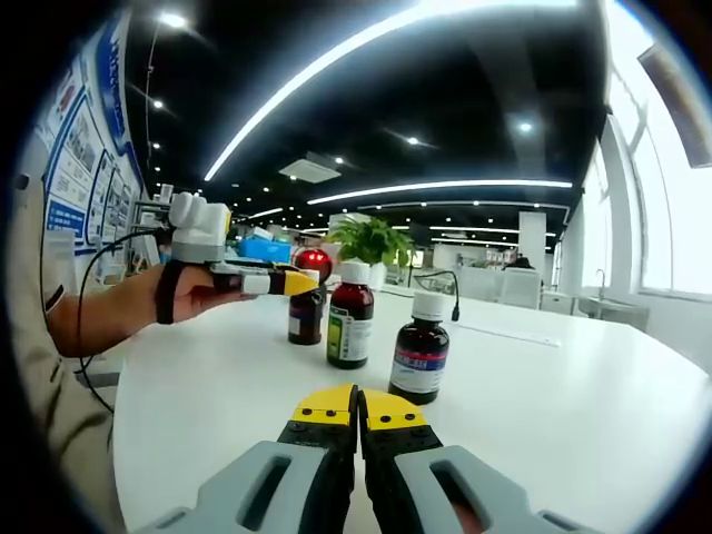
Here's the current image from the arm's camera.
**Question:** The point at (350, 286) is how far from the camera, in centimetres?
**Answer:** 24.9 cm

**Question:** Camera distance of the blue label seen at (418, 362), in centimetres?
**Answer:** 18.0 cm

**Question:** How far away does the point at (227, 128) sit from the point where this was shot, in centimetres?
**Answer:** 273.1 cm

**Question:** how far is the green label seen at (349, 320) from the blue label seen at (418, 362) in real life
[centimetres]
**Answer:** 8.8 cm

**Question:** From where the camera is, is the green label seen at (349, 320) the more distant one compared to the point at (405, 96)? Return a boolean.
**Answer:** false

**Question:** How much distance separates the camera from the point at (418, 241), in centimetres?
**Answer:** 505.3 cm

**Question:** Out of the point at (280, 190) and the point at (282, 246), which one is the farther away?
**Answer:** the point at (280, 190)

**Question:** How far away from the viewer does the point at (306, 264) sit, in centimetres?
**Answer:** 53.0 cm

